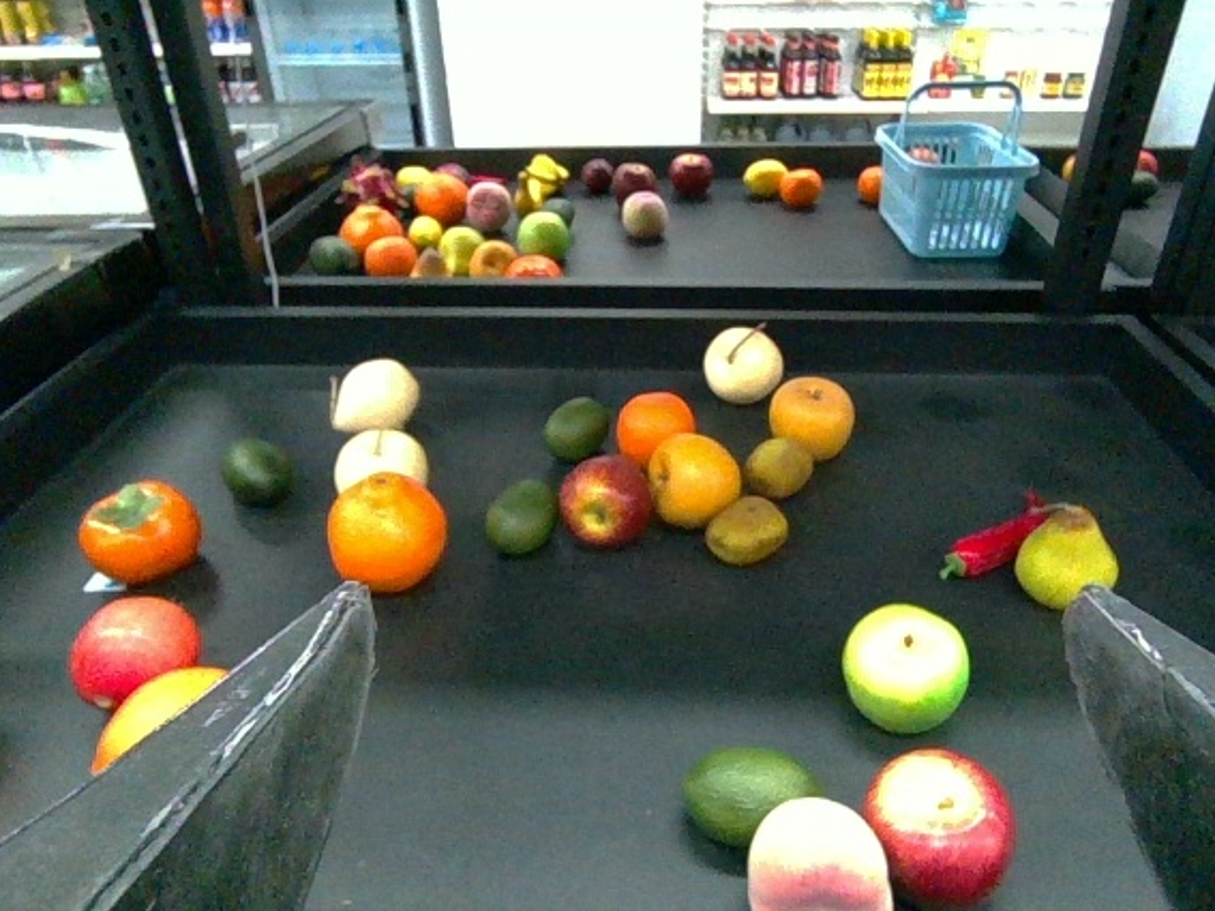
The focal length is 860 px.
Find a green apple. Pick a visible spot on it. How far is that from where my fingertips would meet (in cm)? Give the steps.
Where the fingertips would meet: at (709, 617), depth ≈ 10.0 cm
Green apple: at (905, 667), depth ≈ 56.2 cm
Ahead = object depth - fingertip depth = 56.2 - 10.0 = 46.2 cm
Right of the fingertips ≈ 16.6 cm
Down from the fingertips ≈ 13.7 cm
Straight-line distance = sqrt(ahead^2 + right^2 + down^2) = sqrt(46.2^2 + 16.6^2 + 13.7^2) = 51.0 cm
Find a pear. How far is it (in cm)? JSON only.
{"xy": [1066, 556], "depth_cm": 65.8}
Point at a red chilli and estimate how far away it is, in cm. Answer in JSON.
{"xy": [995, 536], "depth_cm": 72.5}
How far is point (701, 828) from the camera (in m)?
0.51
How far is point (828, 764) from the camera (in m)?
0.57
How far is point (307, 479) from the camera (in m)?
0.85
